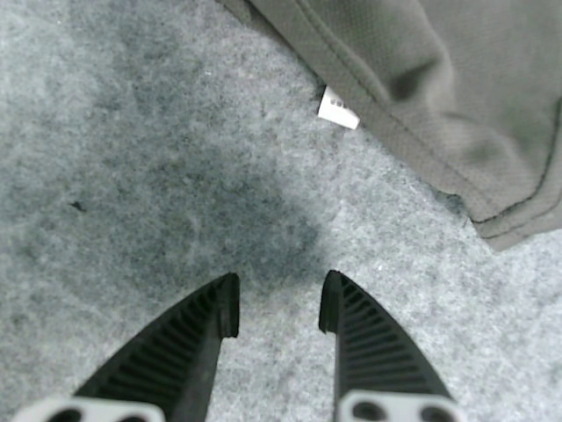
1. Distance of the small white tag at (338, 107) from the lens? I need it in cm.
13.6cm
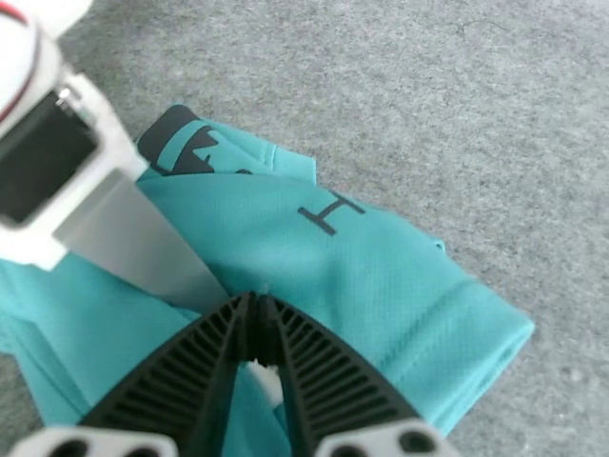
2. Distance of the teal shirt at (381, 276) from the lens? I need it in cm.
13.5cm
